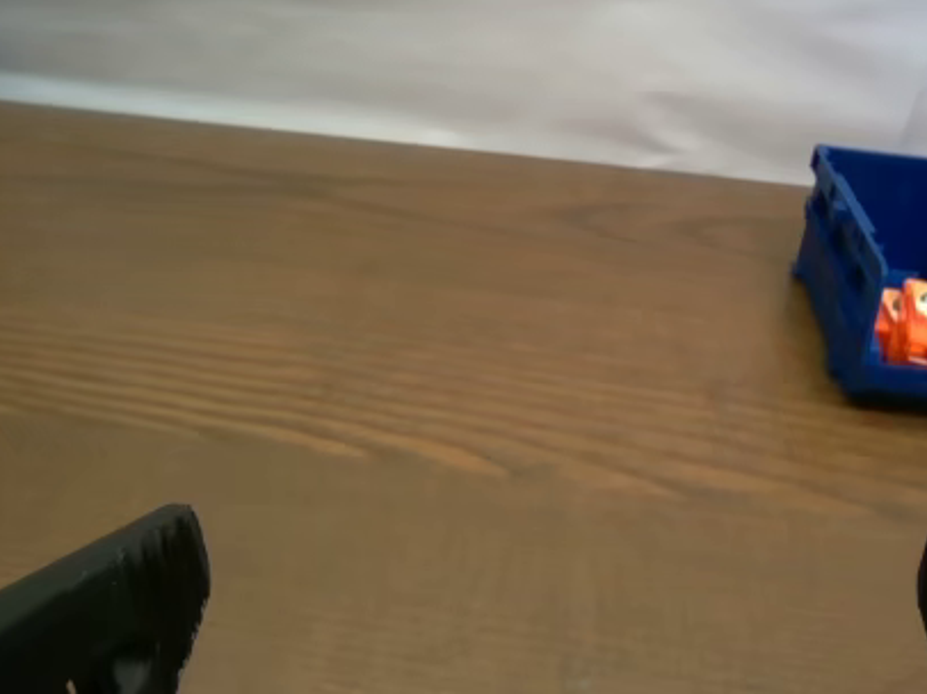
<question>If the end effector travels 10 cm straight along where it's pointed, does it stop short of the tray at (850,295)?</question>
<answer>Yep.</answer>
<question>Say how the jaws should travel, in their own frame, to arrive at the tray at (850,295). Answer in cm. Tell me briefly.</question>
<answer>Shift 14 cm right, 10 cm down and 27 cm forward.</answer>
